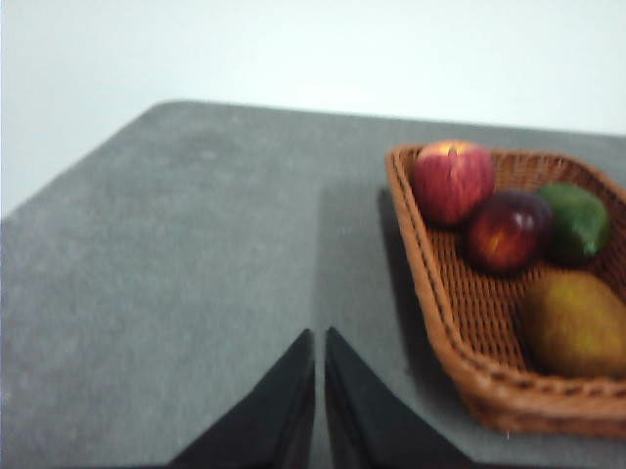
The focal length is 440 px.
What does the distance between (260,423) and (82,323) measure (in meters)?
0.249

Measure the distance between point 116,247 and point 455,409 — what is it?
0.900 feet

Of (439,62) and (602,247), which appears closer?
(602,247)

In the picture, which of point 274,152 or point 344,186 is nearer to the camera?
point 344,186

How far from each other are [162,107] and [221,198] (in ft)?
1.022

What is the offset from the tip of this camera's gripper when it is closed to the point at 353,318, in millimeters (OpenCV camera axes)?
(22, 27, 181)

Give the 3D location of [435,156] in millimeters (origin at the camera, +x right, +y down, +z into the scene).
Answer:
(97, -66, 373)

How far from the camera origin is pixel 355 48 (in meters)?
0.648

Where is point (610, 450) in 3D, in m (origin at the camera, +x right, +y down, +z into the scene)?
(0.153, 0.114, 0.234)

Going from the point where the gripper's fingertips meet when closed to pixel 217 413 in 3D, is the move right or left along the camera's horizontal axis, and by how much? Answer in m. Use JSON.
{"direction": "left", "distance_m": 0.055}

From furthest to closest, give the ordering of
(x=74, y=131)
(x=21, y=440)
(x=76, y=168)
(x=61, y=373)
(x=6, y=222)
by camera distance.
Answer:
(x=74, y=131) → (x=76, y=168) → (x=6, y=222) → (x=61, y=373) → (x=21, y=440)

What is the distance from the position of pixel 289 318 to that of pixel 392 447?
0.233 m

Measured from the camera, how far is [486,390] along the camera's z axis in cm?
19.3

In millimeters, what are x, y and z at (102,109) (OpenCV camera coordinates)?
(-345, -198, 705)

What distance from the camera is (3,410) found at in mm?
227

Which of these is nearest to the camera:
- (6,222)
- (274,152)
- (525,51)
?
(6,222)

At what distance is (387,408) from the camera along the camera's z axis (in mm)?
81

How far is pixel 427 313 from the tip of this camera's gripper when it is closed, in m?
0.119

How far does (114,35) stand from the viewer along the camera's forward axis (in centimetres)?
64.7

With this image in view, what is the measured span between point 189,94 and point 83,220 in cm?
36.7

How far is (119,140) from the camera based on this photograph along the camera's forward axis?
54.8 centimetres

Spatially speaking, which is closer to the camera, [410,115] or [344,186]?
[344,186]

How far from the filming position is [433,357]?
278mm

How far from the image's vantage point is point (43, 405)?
0.759 feet

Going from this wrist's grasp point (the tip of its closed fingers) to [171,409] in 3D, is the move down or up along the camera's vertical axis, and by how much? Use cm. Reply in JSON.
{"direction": "down", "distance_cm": 6.3}

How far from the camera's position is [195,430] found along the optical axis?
0.226m

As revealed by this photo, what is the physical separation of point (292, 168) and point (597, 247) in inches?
12.15
